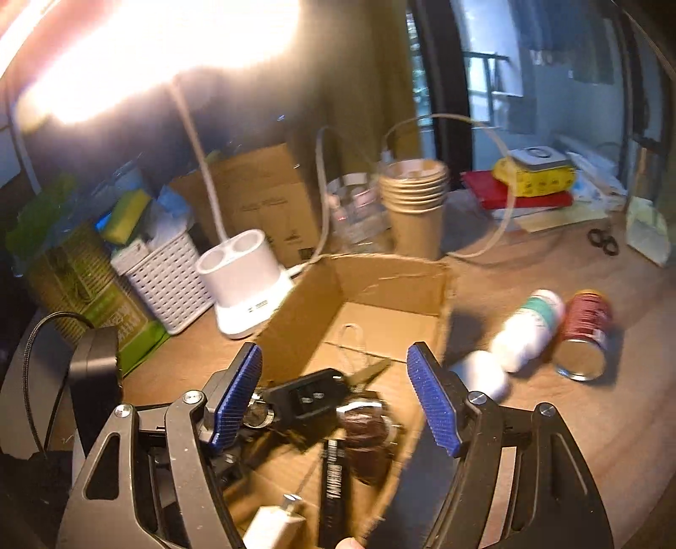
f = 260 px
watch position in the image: column 365, row 430
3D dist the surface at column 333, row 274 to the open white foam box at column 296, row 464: not in this picture
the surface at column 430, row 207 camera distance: 24 centimeters
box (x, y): column 372, row 291
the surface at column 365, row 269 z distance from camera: 24 centimeters
